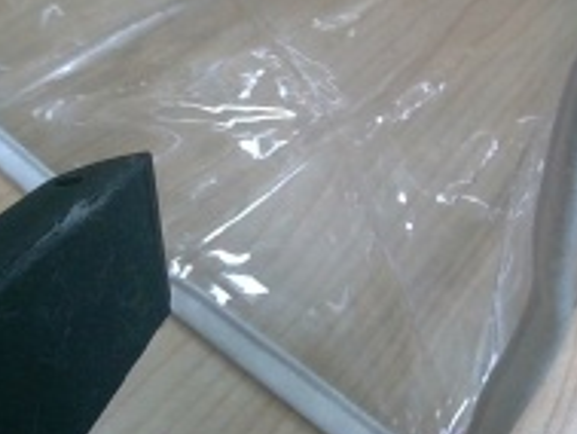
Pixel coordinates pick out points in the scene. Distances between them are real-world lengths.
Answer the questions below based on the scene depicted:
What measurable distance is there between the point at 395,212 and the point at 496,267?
0.128 ft

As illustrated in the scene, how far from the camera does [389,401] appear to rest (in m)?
0.19

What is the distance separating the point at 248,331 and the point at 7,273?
5.54 inches

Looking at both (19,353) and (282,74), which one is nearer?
(19,353)

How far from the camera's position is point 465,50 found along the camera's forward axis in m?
0.27

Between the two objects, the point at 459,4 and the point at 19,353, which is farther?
the point at 459,4

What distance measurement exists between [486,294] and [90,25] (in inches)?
7.32

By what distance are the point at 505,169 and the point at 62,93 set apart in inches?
6.43

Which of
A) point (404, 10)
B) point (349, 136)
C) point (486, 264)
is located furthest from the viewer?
point (404, 10)

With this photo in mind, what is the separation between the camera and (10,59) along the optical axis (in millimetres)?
269

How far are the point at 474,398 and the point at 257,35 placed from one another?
0.539 ft

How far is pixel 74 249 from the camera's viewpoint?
0.08 metres

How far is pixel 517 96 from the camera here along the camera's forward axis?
0.25 m

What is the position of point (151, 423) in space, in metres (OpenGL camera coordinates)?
(-0.035, -0.055, -0.195)

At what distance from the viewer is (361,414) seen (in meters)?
0.19

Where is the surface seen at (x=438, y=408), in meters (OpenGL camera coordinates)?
(0.043, -0.055, -0.191)

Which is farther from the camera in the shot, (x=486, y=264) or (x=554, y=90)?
(x=554, y=90)

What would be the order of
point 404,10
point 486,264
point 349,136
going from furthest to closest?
point 404,10
point 349,136
point 486,264

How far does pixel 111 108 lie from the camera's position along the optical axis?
254 millimetres

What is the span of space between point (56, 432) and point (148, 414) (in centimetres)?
12.6

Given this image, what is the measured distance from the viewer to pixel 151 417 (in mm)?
196

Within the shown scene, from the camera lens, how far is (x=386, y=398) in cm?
19.4

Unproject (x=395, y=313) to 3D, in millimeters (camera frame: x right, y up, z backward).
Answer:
(34, -30, -207)
